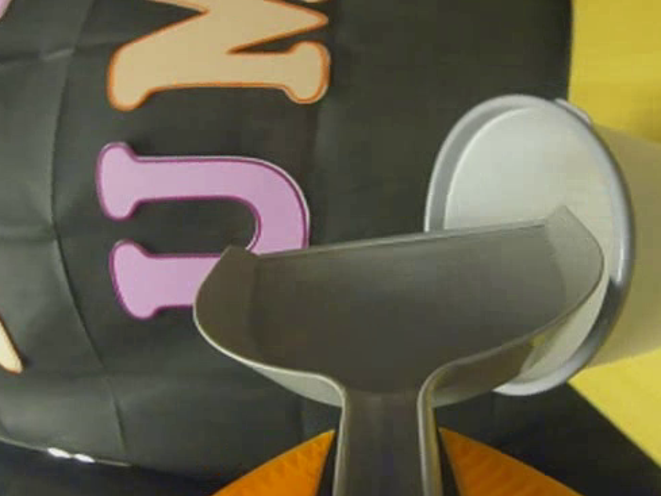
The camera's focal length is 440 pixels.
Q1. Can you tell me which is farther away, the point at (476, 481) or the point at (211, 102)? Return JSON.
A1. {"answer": "point at (211, 102)"}

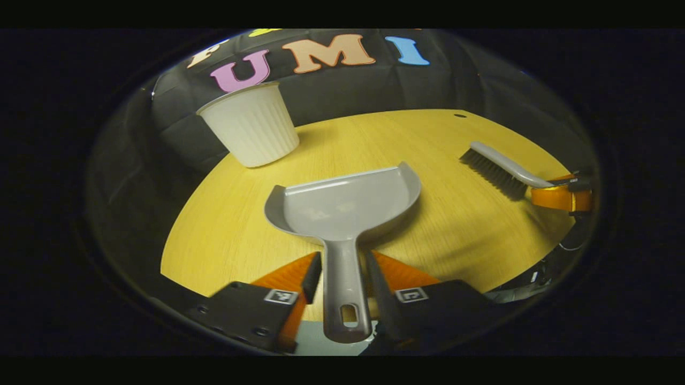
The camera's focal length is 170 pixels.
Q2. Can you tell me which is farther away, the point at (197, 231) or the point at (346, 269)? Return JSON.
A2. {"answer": "point at (197, 231)"}

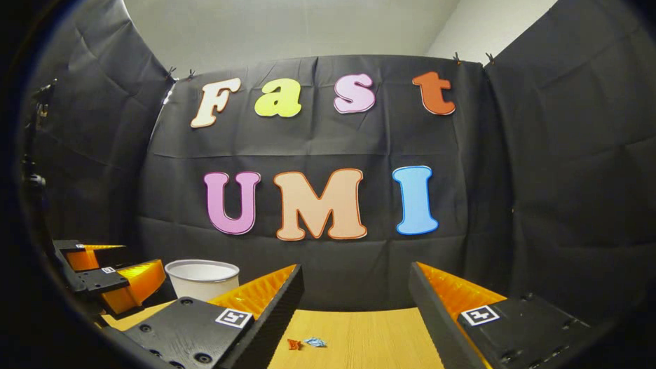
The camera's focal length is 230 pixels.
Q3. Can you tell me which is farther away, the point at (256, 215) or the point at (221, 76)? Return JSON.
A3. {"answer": "point at (221, 76)"}

